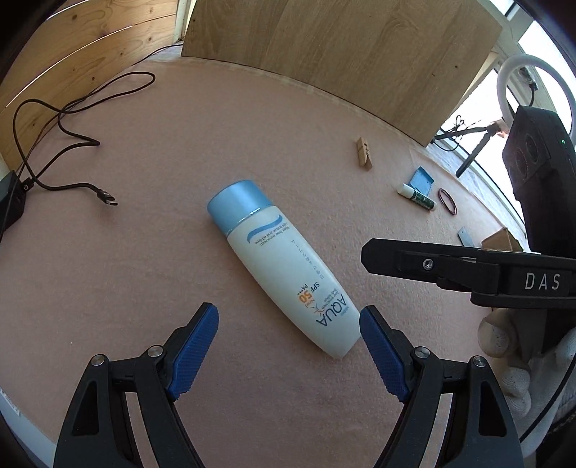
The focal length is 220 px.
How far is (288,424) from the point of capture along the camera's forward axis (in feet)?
0.391

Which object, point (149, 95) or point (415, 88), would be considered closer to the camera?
point (149, 95)

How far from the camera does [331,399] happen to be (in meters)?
0.136

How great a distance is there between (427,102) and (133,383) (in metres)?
0.543

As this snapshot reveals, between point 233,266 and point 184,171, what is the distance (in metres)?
0.101

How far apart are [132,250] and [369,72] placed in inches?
17.62

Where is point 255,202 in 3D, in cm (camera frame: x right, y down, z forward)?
(-2.4, -3.0, 15.1)

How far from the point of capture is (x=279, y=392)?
0.129m

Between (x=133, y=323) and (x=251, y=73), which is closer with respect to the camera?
(x=133, y=323)

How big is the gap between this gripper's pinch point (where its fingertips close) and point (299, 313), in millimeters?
13

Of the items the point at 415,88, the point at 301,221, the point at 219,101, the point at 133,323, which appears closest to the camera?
the point at 133,323

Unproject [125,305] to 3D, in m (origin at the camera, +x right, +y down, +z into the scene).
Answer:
(-0.113, 0.041, 0.119)

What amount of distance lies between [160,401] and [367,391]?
0.161 meters

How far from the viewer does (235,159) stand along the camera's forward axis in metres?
0.200

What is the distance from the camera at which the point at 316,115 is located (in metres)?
0.285

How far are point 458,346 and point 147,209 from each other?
1.196ft

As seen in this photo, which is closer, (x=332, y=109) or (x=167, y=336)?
(x=167, y=336)

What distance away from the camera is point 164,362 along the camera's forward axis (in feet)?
0.214

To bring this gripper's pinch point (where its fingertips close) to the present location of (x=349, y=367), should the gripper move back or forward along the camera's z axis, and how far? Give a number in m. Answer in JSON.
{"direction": "forward", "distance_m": 0.020}

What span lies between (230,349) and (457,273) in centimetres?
13.7

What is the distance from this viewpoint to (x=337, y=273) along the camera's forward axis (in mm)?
182

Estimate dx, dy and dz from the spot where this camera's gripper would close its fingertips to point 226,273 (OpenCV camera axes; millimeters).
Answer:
(-45, -15, 23)

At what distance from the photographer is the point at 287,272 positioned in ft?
0.460

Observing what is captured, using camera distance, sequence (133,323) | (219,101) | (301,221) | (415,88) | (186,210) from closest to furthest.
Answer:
(133,323), (186,210), (301,221), (219,101), (415,88)

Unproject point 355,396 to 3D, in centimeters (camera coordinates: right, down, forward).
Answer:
(5.3, 12.0, 14.2)

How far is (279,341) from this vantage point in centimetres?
14.5

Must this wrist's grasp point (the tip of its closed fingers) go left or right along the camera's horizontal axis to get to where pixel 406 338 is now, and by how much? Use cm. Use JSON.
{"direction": "right", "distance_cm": 5.1}
